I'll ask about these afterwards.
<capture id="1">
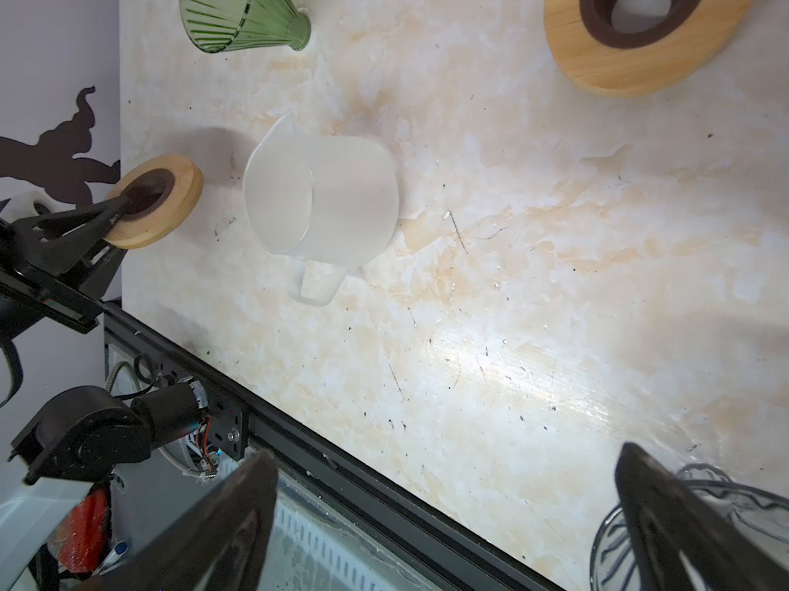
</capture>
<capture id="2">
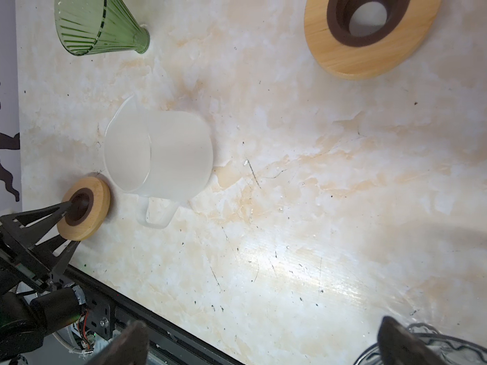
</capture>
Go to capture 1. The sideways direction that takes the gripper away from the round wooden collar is right.
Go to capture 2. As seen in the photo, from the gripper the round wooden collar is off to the right.
